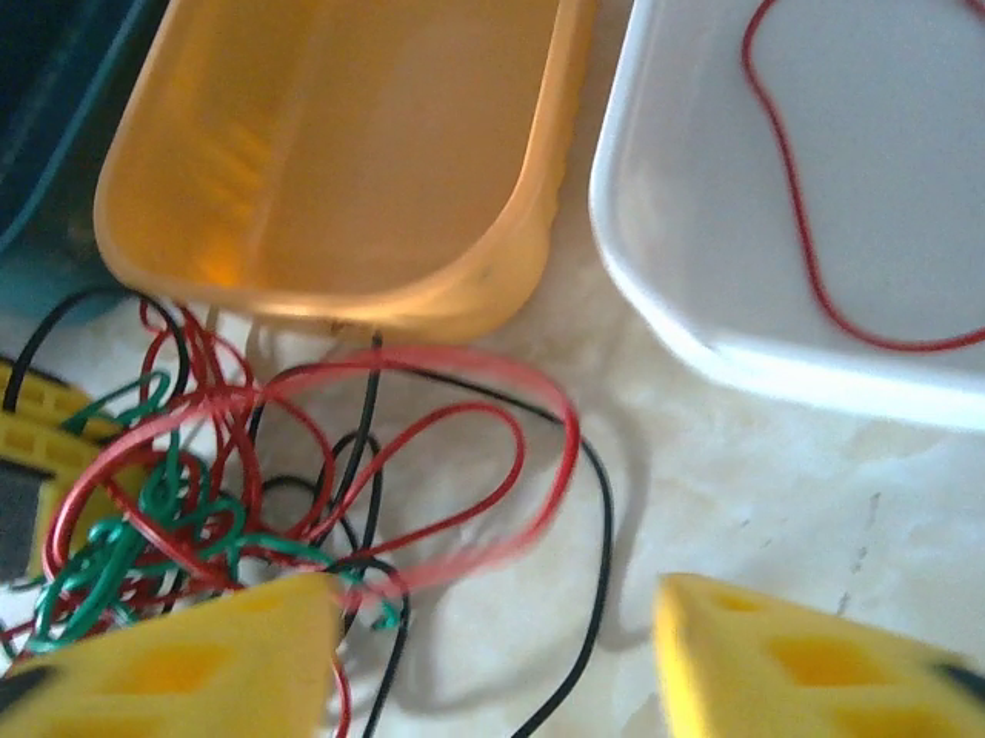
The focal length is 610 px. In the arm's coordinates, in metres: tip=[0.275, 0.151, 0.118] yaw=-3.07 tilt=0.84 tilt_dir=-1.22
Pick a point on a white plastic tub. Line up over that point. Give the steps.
White plastic tub: at (878, 80)
Where the gripper would land: (593, 599)
Gap right in the image ≈ 0.112 m
Gap up in the image ≈ 0.171 m
Image right, in the arm's axes = (cos(yaw), sin(yaw)) = (cos(-3.07), sin(-3.07)) = (-0.997, -0.072)
Image up, in the arm's axes = (-sin(yaw), cos(yaw)) = (0.072, -0.997)
Move = gap right × image right + gap up × image up = 0.112 × (-0.997, -0.072) + 0.171 × (0.072, -0.997) = (-0.099, -0.179) m
New position = tip + move = (0.275, 0.151) + (-0.099, -0.179) = (0.176, -0.028) m
Distance to move = √((-0.099)² + (-0.179)²) = 0.205 m
Lined up before the move (within 0.02 m)? 0.205 ≥ 0.02, so no
